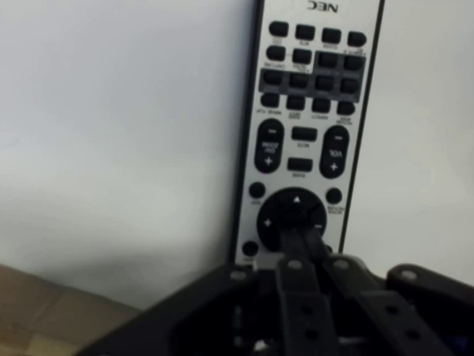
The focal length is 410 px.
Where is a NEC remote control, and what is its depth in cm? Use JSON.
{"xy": [316, 37], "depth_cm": 16.1}
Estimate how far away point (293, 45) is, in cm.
16.0
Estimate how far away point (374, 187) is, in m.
0.20
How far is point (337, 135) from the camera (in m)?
0.17
